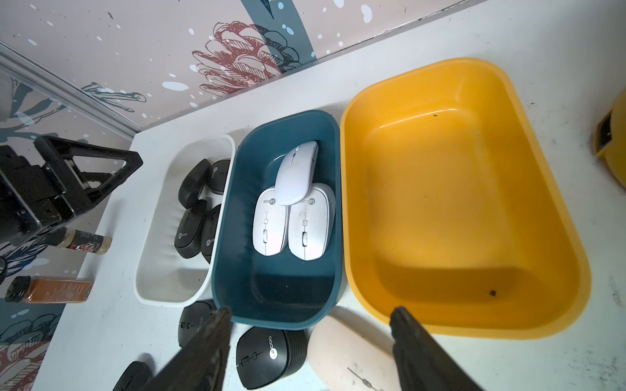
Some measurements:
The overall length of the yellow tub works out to 0.25 metres.
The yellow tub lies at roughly 0.23 metres from the camera.
